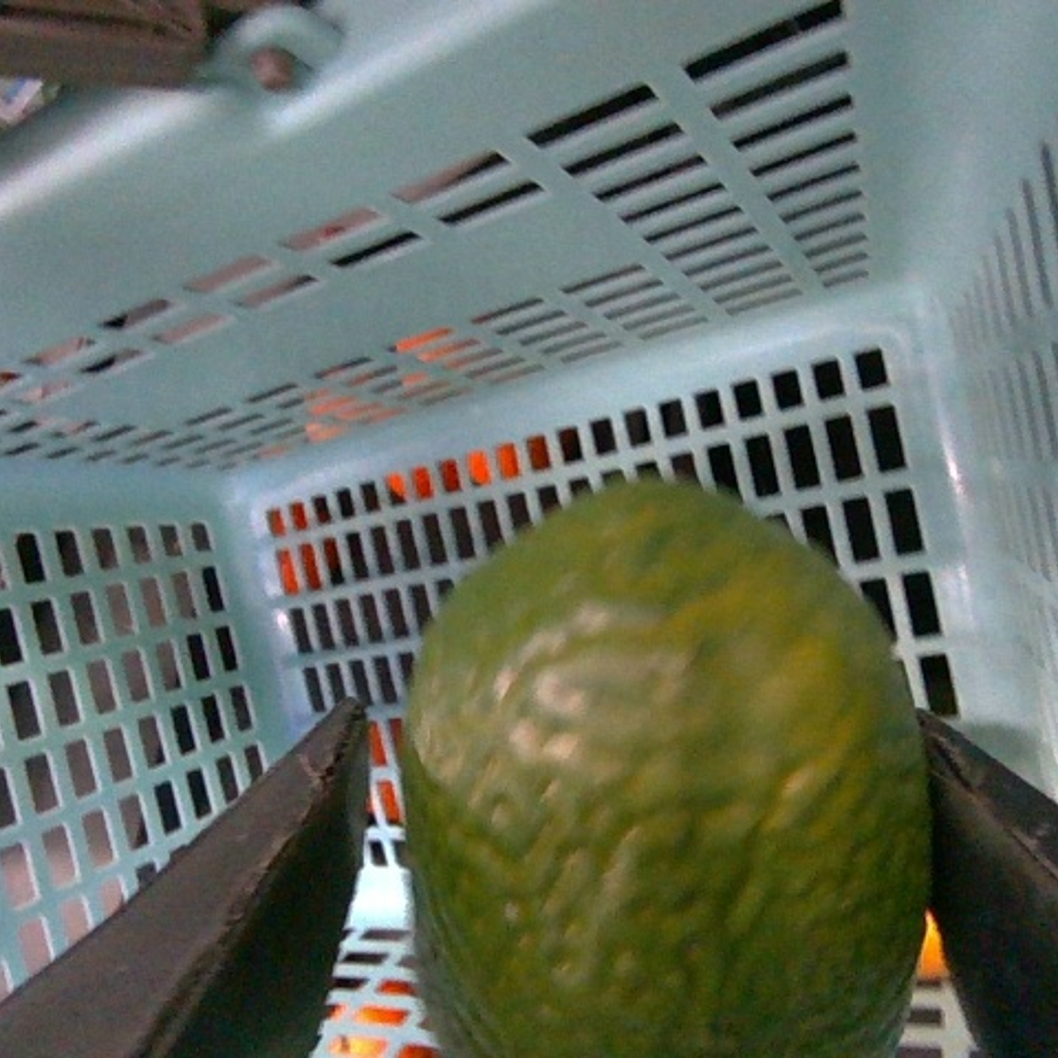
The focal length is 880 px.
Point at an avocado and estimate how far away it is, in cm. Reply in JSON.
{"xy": [664, 752], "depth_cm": 7.1}
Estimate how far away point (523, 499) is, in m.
0.35
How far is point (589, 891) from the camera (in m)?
0.07
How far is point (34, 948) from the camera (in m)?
0.29
